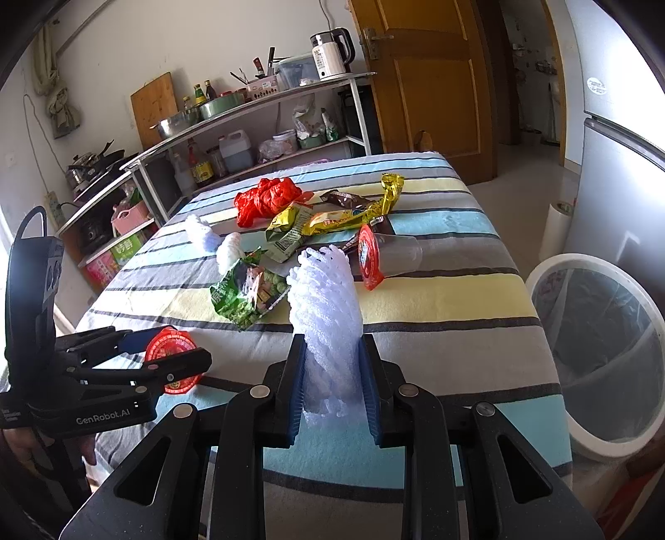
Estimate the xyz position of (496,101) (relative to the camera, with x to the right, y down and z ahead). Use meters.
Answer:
(1.755, -1.881, 1.774)

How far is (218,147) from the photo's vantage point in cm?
117.0

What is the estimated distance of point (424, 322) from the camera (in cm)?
15.9

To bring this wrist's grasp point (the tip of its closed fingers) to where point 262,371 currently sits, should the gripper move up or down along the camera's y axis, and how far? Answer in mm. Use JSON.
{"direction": "down", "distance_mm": 25}

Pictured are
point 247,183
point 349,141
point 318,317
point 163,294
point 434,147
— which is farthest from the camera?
point 349,141

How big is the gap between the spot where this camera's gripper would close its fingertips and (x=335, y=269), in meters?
0.046

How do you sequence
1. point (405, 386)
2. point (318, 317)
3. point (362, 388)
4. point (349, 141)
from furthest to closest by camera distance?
point (349, 141) > point (318, 317) > point (362, 388) > point (405, 386)

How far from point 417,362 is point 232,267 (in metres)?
0.150

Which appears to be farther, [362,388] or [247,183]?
[247,183]

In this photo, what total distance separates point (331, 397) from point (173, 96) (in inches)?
63.24

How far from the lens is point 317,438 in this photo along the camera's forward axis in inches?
4.65

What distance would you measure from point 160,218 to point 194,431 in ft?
4.135

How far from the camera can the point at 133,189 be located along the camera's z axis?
2.950 ft

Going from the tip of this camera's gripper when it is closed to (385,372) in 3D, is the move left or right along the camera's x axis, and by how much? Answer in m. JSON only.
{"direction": "right", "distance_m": 0.019}

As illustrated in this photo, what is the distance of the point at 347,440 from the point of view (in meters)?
0.114

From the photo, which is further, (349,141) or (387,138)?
(349,141)

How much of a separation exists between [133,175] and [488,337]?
1.291 metres

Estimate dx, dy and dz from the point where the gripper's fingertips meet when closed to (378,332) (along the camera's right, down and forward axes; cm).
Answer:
(3.0, -0.2, 3.3)

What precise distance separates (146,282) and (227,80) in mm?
1354

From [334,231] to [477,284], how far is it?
14.9 cm

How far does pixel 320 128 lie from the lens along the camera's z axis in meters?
1.195

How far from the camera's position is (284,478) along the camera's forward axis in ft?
0.334

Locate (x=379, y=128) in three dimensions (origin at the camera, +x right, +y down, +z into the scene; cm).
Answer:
(24.9, -76.6, 112.6)

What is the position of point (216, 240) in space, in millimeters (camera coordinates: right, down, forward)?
(-147, -50, 305)

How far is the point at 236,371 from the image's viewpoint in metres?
0.163

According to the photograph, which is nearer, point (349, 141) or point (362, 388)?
point (362, 388)

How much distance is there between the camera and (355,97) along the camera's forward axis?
89.4 cm
